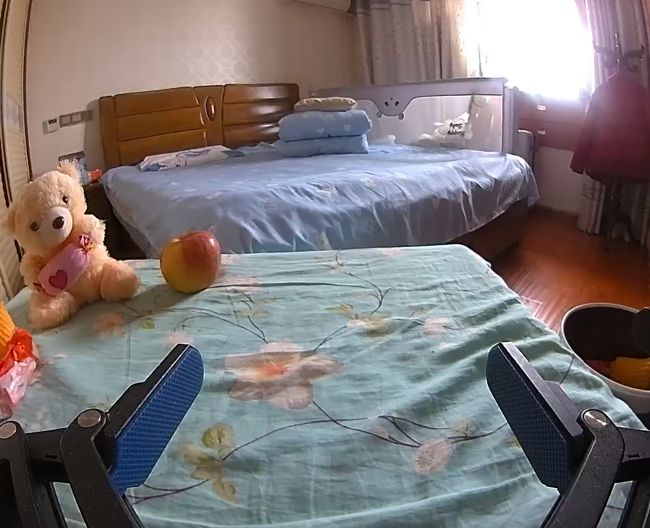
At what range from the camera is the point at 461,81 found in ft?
5.993

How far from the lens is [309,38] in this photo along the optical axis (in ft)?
9.460

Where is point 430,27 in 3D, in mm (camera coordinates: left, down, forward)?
(-908, -2064, 2443)

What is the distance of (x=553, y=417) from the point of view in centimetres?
6.3

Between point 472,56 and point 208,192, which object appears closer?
point 208,192

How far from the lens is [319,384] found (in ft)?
0.968

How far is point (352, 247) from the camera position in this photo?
79.1 cm

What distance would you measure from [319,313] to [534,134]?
2678 millimetres

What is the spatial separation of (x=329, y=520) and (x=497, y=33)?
3.216m

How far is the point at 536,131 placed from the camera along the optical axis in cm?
222.2

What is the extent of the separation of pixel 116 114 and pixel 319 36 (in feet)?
6.907

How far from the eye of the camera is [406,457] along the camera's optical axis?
0.700ft

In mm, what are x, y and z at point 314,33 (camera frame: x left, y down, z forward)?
(125, -2266, 2901)

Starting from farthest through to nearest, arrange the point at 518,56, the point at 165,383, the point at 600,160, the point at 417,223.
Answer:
the point at 518,56 → the point at 600,160 → the point at 417,223 → the point at 165,383

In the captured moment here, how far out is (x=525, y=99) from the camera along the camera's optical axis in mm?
2207

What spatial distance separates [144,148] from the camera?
2.148 meters

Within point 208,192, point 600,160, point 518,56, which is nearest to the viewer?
point 208,192

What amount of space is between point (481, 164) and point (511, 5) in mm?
1999

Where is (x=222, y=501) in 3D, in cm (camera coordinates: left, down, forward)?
(7.0, 15.8, 18.6)

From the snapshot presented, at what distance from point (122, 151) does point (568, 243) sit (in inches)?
119.65

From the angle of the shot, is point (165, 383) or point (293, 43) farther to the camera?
point (293, 43)

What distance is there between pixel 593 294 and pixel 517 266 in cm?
43.6

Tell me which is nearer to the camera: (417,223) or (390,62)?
(417,223)
